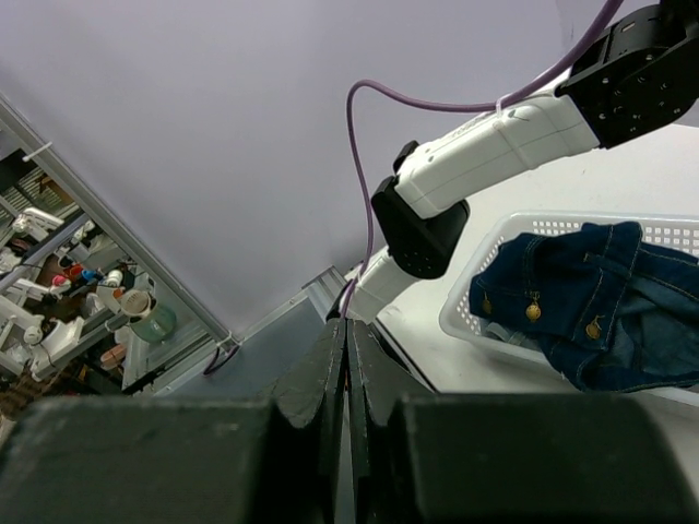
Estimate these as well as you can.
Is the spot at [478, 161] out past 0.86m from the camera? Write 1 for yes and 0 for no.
0

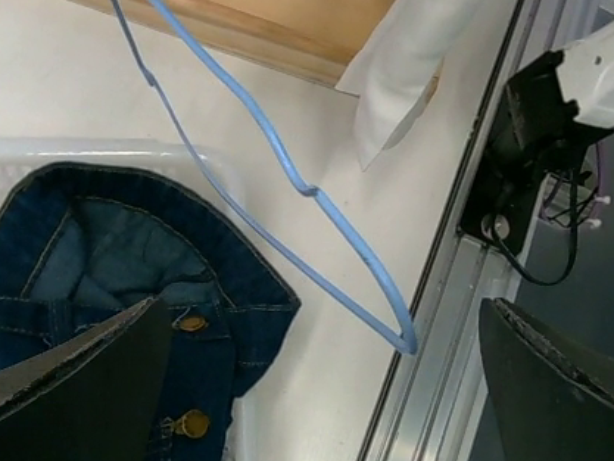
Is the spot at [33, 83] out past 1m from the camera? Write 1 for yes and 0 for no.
0

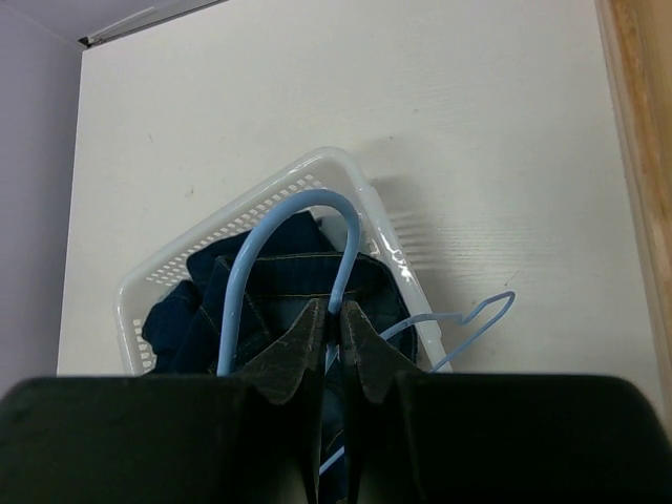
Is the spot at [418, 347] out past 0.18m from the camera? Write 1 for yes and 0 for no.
1

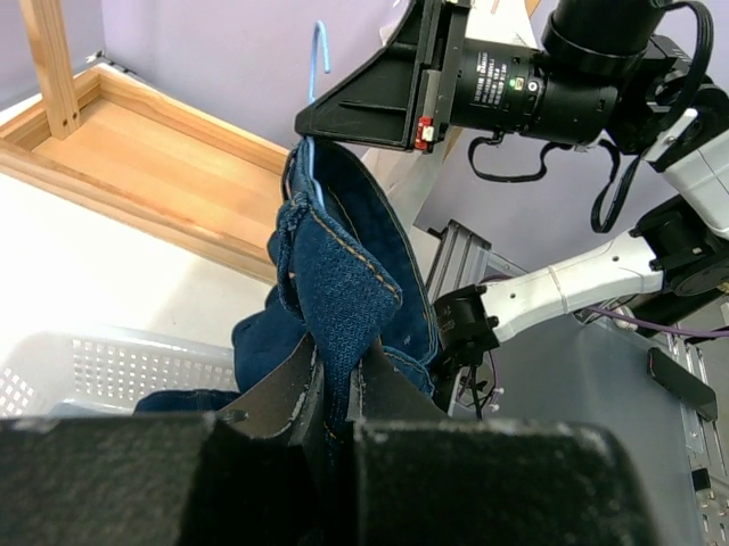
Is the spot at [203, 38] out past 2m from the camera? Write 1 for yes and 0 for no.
0

